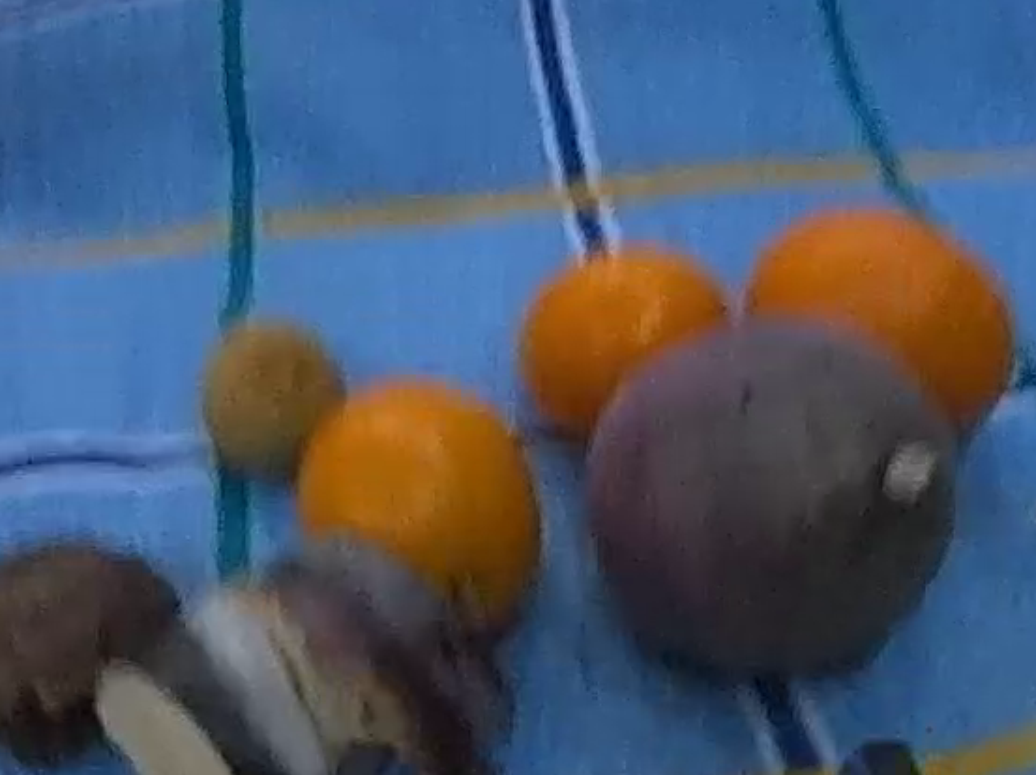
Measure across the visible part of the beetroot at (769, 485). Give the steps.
Physical size ≈ 4.8 cm
Endpoints: (769, 321), (769, 672)
Size in the image = 672 - 321 = 351 px
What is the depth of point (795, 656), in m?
0.153
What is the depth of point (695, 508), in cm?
14.5
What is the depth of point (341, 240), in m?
0.246
